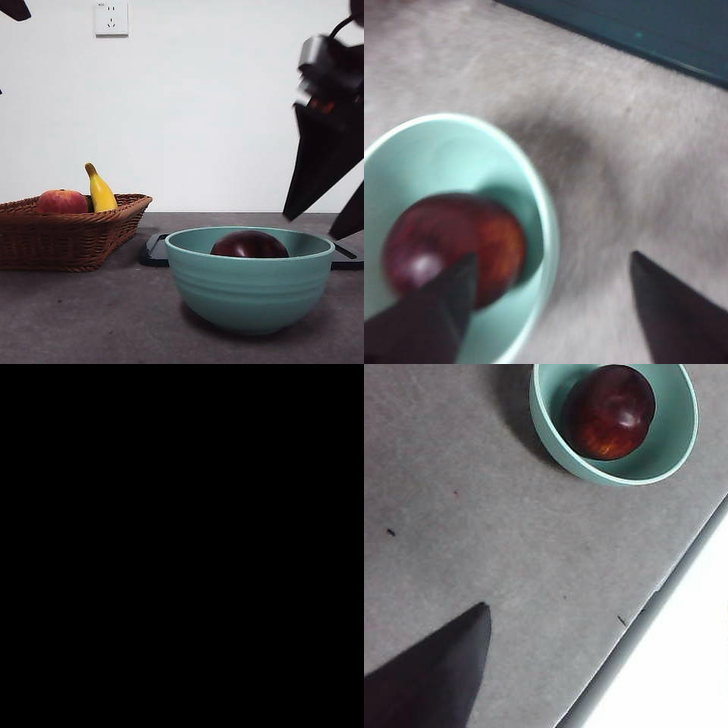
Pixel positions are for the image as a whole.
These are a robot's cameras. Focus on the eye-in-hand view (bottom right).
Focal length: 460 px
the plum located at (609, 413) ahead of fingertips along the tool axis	18.5 centimeters
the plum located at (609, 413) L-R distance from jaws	0.3 centimeters to the left
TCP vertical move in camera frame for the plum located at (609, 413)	Up
